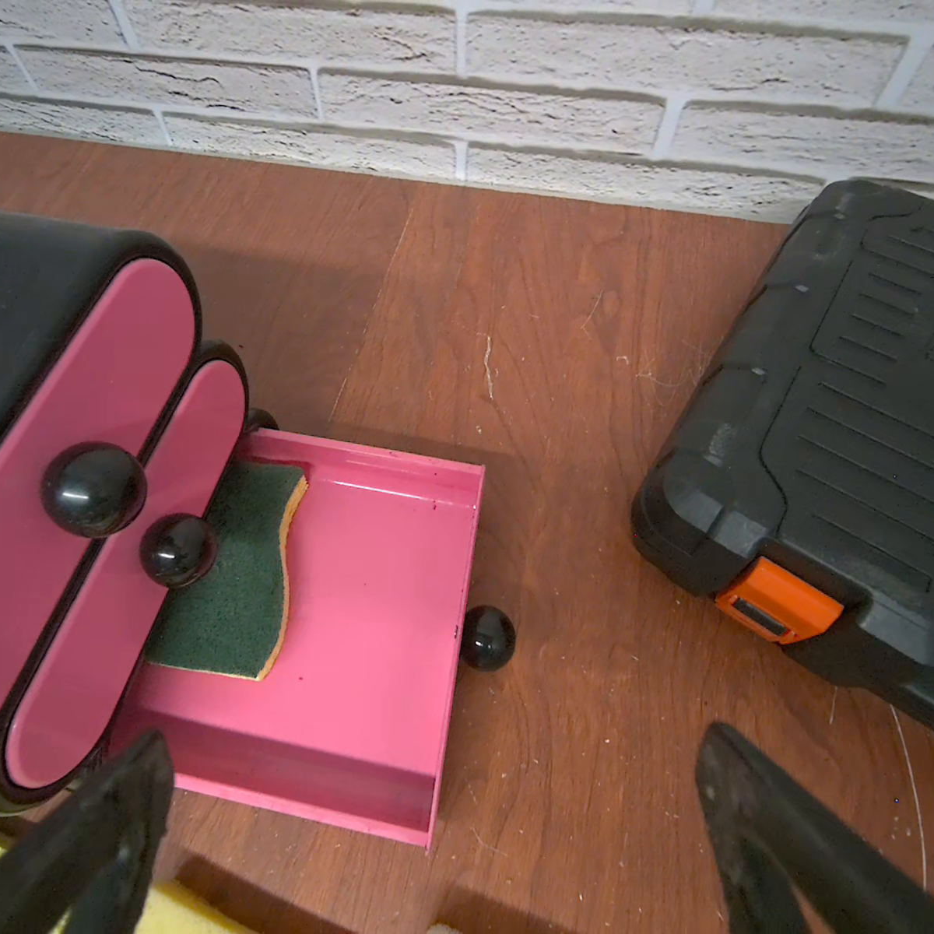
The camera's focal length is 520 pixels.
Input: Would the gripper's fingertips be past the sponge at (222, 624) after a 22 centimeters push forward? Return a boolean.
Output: True
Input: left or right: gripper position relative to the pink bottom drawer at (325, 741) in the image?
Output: right
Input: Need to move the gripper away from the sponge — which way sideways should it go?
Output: right
